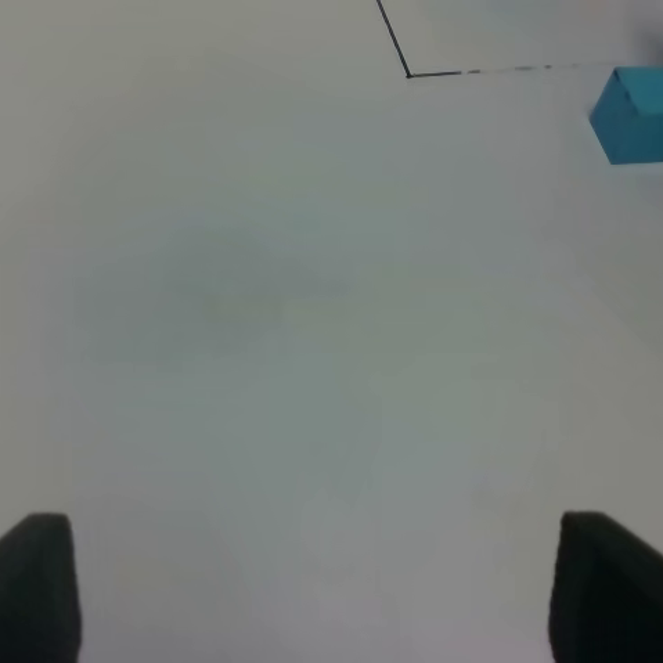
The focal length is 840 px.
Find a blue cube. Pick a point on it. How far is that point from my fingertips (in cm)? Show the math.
Where the fingertips would meet: pixel (324, 541), depth ~ 12.4 cm
Blue cube: pixel (644, 116), depth ~ 43.9 cm
Forward = object depth - fingertip depth = 43.9 - 12.4 = 31.5 cm
Right of the fingertips ~ 17.5 cm
Down from the fingertips ~ -14.4 cm
Distance = sqrt(forward**2 + right**2 + down**2) = sqrt(31.5**2 + 17.5**2 + (-14.4)**2) = 38.8 cm
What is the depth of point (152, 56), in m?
0.508
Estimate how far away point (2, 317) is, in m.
0.385
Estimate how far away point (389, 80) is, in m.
0.513
